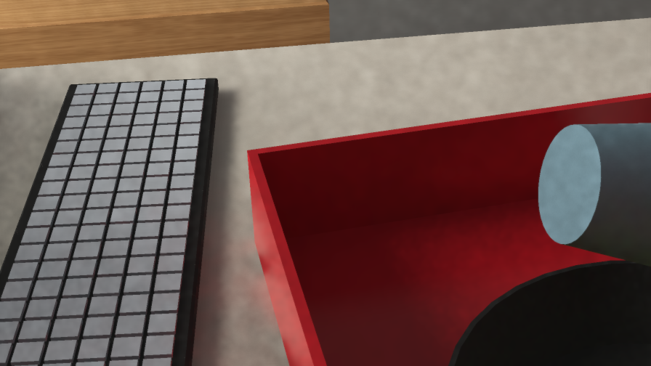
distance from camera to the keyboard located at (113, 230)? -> 64.7 centimeters.
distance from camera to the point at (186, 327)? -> 56.8 centimeters.
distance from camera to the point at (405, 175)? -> 65.1 centimeters.
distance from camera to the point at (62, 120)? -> 77.9 centimeters.
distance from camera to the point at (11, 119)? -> 81.2 centimeters.
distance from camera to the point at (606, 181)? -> 47.4 centimeters.
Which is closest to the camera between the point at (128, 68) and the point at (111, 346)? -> The point at (111, 346).
